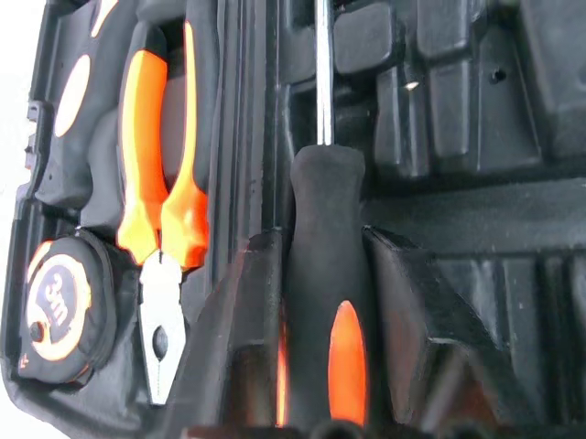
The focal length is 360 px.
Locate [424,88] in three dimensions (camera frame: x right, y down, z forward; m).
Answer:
(0.035, -0.035, 0.095)

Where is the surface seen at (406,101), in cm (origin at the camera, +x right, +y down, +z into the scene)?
(3.1, -3.3, 9.8)

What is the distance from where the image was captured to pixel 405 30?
0.098 m

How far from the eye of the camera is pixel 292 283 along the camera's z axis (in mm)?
87

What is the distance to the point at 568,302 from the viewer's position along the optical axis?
0.077 meters

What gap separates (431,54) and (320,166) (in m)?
0.040

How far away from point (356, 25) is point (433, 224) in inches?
2.39

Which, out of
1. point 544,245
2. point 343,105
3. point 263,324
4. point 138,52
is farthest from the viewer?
point 138,52

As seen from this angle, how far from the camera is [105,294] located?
134mm

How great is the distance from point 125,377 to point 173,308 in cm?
3.3

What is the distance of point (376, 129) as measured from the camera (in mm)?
99

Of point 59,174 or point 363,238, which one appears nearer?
point 363,238

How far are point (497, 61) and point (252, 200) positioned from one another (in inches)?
2.88

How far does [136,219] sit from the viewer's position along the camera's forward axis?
13.2 cm

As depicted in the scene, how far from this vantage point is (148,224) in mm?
131

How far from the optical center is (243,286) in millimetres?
76

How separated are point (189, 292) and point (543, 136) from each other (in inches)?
4.23

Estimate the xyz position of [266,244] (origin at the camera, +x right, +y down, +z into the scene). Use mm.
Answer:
(-7, 6, 99)

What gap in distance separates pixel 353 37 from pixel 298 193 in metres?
0.047

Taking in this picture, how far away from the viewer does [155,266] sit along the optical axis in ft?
0.431

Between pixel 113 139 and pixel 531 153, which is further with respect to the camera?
pixel 113 139

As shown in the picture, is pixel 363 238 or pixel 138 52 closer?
pixel 363 238

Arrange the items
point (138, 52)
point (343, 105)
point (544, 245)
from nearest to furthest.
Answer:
point (544, 245) < point (343, 105) < point (138, 52)
